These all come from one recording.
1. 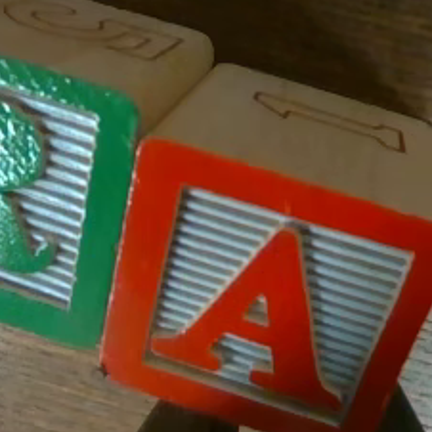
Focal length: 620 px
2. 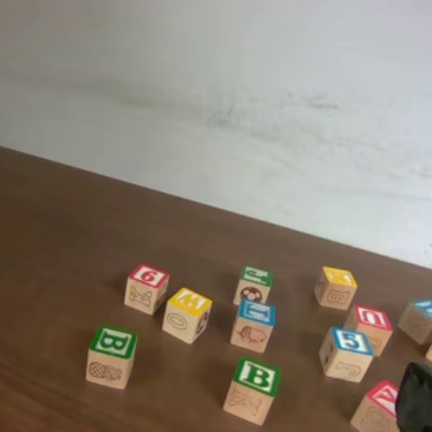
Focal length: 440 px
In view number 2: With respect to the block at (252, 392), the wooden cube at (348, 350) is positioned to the right in the frame.
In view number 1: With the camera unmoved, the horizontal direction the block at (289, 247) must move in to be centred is left.
